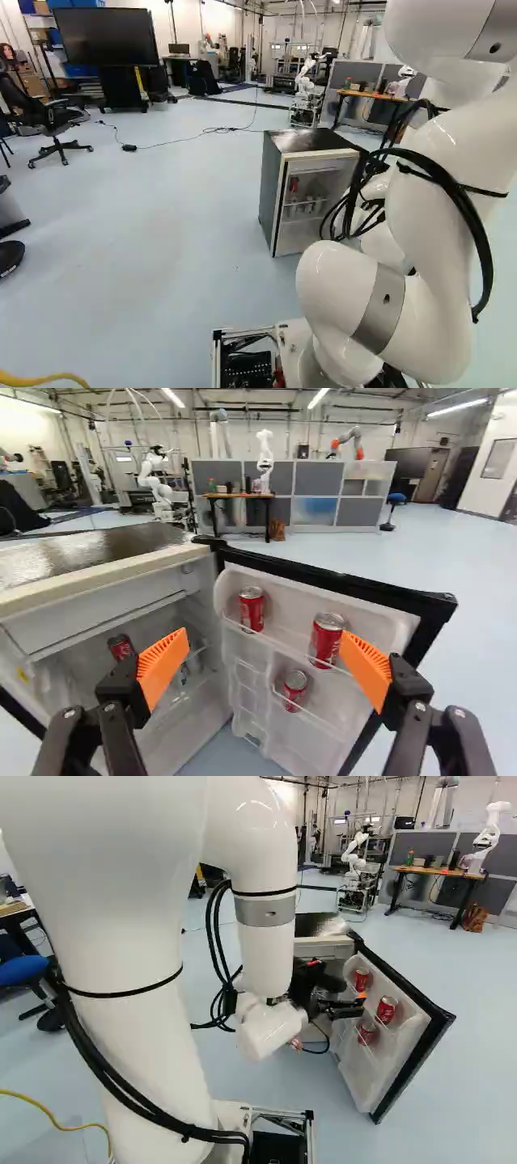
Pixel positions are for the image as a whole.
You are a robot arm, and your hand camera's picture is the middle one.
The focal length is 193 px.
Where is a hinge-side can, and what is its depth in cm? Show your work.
Position in the image: (250, 609)
Opposite edges: (251, 587), (251, 628)
Size in the image = 628 - 587 = 41 px
Actual size ≈ 9.5 cm
Distance = focal length * actual size / size in the image = 193 * 9.5 / 41 = 44.7 cm
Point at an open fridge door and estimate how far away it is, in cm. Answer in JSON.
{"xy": [323, 579], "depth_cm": 35.6}
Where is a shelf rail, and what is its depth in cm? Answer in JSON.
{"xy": [274, 642], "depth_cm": 42.9}
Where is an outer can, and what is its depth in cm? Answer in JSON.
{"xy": [326, 639], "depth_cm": 35.2}
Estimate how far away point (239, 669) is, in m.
0.57
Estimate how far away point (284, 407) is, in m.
6.66
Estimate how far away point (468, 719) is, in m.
0.09
